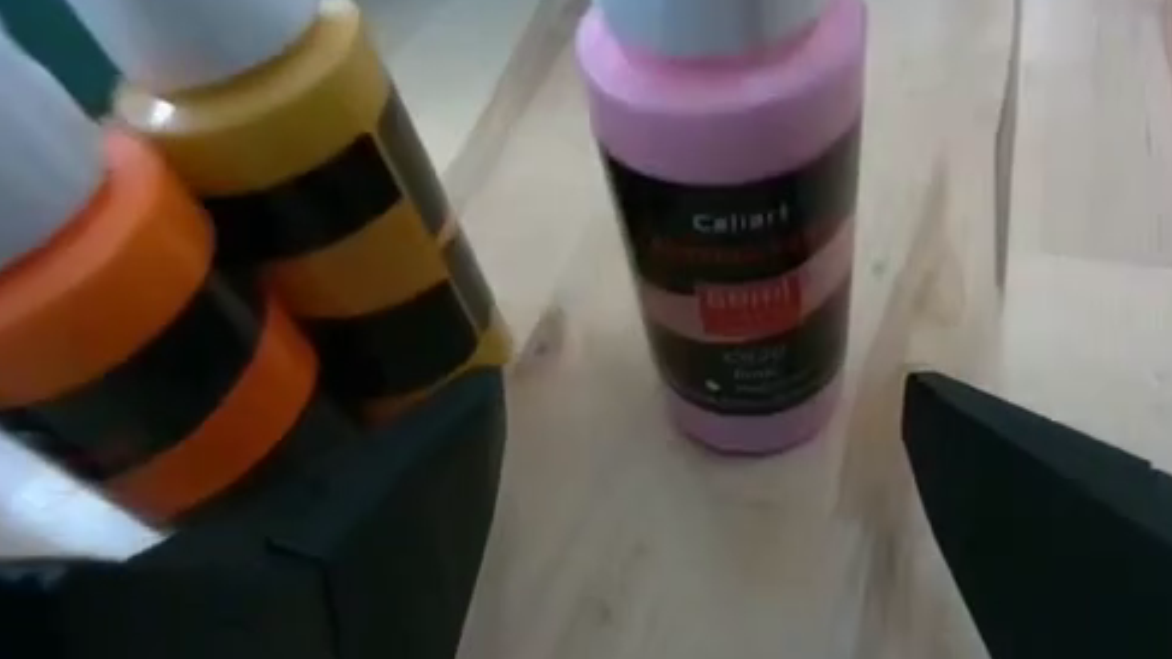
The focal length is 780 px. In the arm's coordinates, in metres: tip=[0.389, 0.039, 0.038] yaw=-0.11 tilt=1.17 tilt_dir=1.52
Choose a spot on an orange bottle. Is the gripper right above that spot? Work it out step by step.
Orange bottle: at (78, 282)
Spot straight below the gripper: (707, 400)
Error right in the image ≈ -0.062 m
Error up in the image ≈ -0.010 m, ignoring height (the point only appears above the landing spot because of the viewpoint)
Image right, in the arm's axes = (cos(yaw), sin(yaw)) = (cos(-0.11), sin(-0.11)) = (0.994, -0.110)
Image up, in the arm's axes = (-sin(yaw), cos(yaw)) = (0.110, 0.994)
Move = error right × image right + error up × image up = -0.062 × (0.994, -0.110) + (-0.010) × (0.110, 0.994) = (-0.063, -0.003) m
New position = tip + move = (0.389, 0.039) + (-0.063, -0.003) = (0.326, 0.036) m
Distance to move = √((-0.063)² + (-0.003)²) = 0.063 m
Lined up (within 0.02 m)? 0.063 ≥ 0.02, so no
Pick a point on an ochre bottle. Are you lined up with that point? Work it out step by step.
Ochre bottle: at (304, 164)
Spot straight below the gripper: (707, 400)
Error right in the image ≈ -0.048 m
Error up in the image ≈ 0.015 m
Image right, in the arm's axes = (cos(yaw), sin(yaw)) = (cos(-0.11), sin(-0.11)) = (0.994, -0.110)
Image up, in the arm's axes = (-sin(yaw), cos(yaw)) = (0.110, 0.994)
Move = error right × image right + error up × image up = -0.048 × (0.994, -0.110) + 0.015 × (0.110, 0.994) = (-0.046, 0.020) m
New position = tip + move = (0.389, 0.039) + (-0.046, 0.020) = (0.343, 0.059) m
Distance to move = √((-0.046)² + 0.020²) = 0.050 m
Lined up (within 0.02 m)? 0.050 ≥ 0.02, so no
